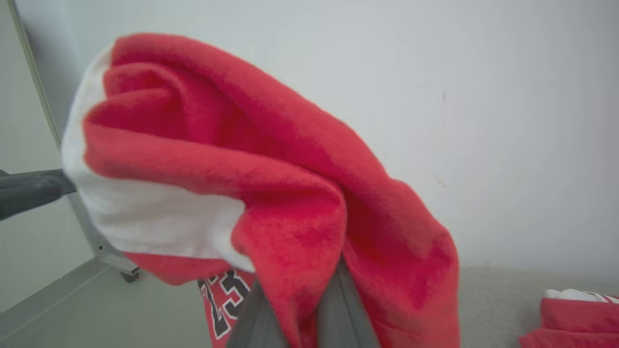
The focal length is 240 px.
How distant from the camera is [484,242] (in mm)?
477

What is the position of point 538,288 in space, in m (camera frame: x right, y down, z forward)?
(0.321, 0.137, 0.299)

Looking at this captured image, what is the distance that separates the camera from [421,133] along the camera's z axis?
0.446m

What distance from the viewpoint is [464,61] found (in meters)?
0.378

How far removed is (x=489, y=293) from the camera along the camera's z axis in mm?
331

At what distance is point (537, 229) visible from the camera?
1.402ft

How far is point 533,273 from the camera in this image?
1.074ft

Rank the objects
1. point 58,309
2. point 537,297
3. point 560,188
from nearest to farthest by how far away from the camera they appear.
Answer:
point 537,297
point 560,188
point 58,309

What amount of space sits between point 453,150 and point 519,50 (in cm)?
17.6

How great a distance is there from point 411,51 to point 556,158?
307 millimetres

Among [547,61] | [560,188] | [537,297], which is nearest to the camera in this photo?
[537,297]

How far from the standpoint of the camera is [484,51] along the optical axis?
363 millimetres

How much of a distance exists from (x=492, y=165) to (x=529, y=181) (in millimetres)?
69

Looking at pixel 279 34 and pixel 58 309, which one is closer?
pixel 279 34

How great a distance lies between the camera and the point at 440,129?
43.2 centimetres

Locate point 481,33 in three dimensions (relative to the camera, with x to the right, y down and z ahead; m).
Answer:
(0.280, -0.244, 0.355)

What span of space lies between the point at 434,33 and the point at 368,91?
13.5 centimetres

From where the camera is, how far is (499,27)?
13.51 inches

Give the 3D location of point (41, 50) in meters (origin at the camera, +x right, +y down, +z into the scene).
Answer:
(-0.690, -0.364, 0.587)

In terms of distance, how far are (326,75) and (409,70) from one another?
148mm

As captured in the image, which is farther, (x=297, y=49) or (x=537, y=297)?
(x=297, y=49)

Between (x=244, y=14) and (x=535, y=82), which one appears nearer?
(x=535, y=82)

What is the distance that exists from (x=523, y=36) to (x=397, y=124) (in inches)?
8.73
